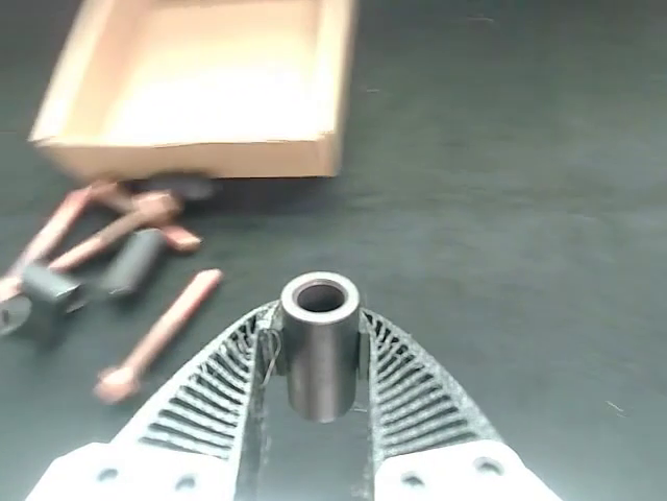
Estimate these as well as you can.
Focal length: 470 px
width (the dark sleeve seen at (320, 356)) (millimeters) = 19
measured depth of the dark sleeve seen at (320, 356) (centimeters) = 11.5
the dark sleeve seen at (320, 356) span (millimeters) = 42
